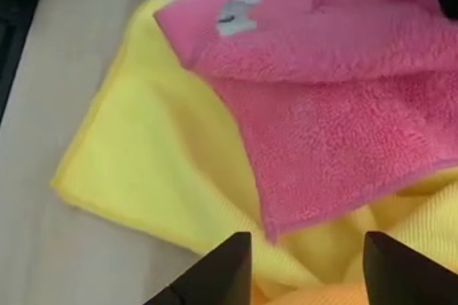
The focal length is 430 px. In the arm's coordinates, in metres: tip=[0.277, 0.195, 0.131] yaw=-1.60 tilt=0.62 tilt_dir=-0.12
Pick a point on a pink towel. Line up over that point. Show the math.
Pink towel: pixel (384, 107)
Where the gripper would land: (280, 267)
Offset right in the picture ≈ 0.045 m
Offset up in the picture ≈ 0.072 m
Picture right, in the arm's axes = (cos(yaw), sin(yaw)) = (cos(-1.60), sin(-1.60)) = (-0.029, -1.000)
Picture up, in the arm's axes = (-sin(yaw), cos(yaw)) = (1.000, -0.029)
Move = offset right * picture right + offset up * picture up = 0.045 * (-0.029, -1.000) + 0.072 * (1.000, -0.029) = (0.071, -0.047) m
New position = tip + move = (0.277, 0.195) + (0.071, -0.047) = (0.348, 0.148) m
Distance to move = sqrt(0.071^2 + (-0.047)^2) = 0.085 m
Lined up already (within 0.02 m)? 0.085 >= 0.02, so no
